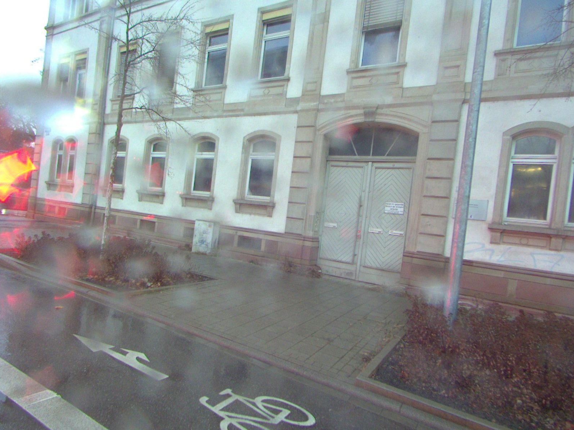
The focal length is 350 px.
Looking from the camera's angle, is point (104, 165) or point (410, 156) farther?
point (104, 165)

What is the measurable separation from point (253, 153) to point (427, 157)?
5211mm

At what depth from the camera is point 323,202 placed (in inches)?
406

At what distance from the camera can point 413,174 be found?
9.12 m

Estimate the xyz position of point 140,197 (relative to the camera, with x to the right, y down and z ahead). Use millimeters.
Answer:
(-5710, -660, 13552)

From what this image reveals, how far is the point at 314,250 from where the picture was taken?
9.98 meters

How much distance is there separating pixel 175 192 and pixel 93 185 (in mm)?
4896

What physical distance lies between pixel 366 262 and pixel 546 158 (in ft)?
14.7

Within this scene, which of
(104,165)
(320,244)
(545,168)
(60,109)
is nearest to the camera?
(545,168)

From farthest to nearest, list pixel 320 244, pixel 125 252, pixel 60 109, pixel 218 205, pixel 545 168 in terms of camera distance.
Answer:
pixel 60 109, pixel 218 205, pixel 320 244, pixel 545 168, pixel 125 252

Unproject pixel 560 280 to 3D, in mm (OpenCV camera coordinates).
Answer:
(5372, 1244, 7173)

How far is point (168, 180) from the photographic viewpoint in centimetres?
1290

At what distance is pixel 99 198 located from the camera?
14910mm

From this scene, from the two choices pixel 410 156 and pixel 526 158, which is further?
pixel 410 156

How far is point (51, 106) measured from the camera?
16770 mm

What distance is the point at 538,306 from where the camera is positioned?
729cm

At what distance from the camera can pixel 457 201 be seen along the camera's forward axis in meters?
8.20

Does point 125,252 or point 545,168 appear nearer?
point 125,252

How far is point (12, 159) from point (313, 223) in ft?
43.2

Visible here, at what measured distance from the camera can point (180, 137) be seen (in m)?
12.7

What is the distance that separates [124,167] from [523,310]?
13.8 m

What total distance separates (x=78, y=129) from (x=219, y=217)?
9159 mm

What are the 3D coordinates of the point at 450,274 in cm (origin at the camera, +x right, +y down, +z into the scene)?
(368, 130, 811)
